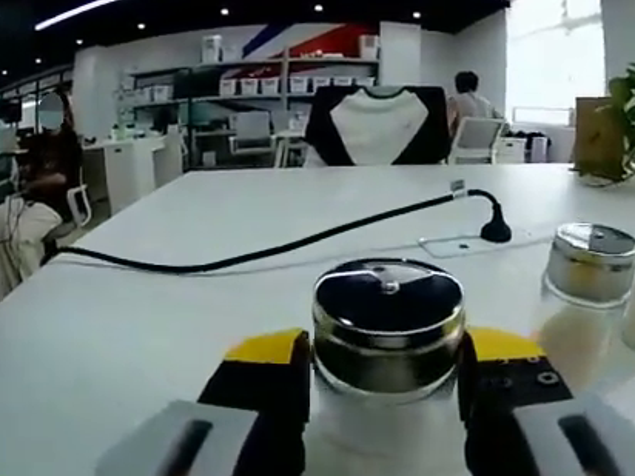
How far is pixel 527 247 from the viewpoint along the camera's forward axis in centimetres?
30.7

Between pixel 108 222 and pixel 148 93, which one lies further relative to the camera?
pixel 148 93

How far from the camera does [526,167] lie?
0.832m

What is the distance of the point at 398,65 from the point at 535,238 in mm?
4816

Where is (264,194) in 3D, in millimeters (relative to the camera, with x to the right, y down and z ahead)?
(-98, -76, 586)

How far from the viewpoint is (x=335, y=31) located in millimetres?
4243

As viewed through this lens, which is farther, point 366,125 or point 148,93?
point 148,93

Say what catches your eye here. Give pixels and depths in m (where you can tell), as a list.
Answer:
- white table (161, 299): 0.249 m
- glass seasoning bottle (387, 430)
- shiny metal lid (389, 318): 0.084 m
- black cable (301, 242)

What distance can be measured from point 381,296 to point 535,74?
3.914 m

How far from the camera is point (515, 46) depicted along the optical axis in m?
2.897

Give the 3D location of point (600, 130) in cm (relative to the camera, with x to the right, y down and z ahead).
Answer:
(77.9, -28.0, 60.9)

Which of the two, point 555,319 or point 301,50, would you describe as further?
point 301,50

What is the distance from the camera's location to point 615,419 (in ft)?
0.130

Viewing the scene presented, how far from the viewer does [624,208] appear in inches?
15.74

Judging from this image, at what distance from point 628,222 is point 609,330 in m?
0.425

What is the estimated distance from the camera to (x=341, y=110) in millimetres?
1011

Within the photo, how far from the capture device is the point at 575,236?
107 mm

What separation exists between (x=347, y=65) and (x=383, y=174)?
14.193 feet
